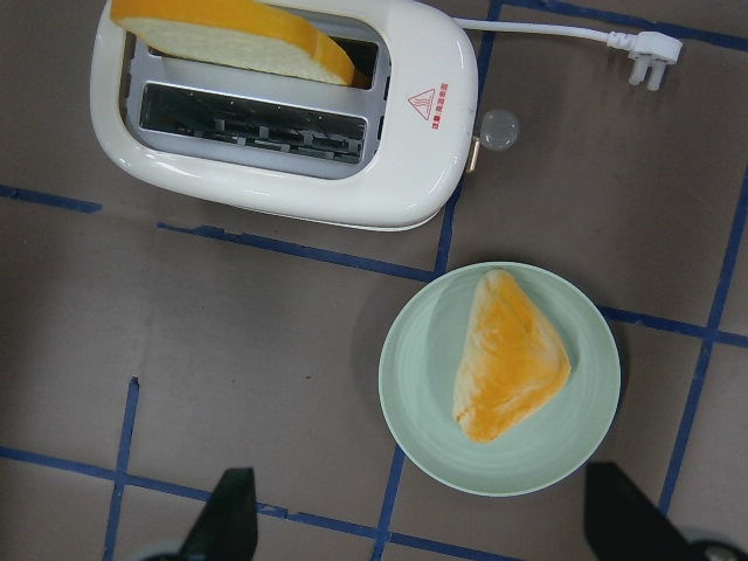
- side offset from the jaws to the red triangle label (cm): right 1.3
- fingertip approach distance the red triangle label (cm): 15.3
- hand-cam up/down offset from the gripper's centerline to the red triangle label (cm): up 14.4
